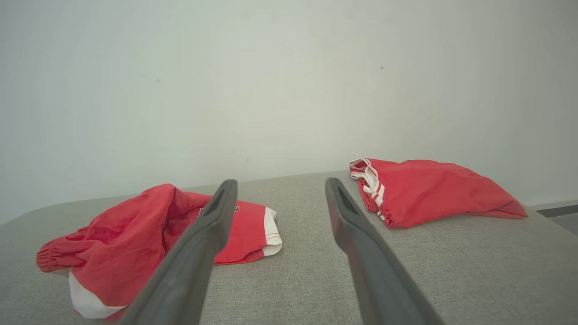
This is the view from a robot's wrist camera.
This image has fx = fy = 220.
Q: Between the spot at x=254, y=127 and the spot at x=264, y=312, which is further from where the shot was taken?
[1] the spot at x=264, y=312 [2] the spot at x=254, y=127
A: 2
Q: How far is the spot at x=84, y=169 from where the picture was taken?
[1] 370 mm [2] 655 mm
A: 2
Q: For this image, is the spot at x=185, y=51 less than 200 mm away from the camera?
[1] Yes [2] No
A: 2
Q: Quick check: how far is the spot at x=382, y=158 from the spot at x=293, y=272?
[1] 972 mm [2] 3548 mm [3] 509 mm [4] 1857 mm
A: 3
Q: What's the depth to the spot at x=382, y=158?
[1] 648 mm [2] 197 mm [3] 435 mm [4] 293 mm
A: 1
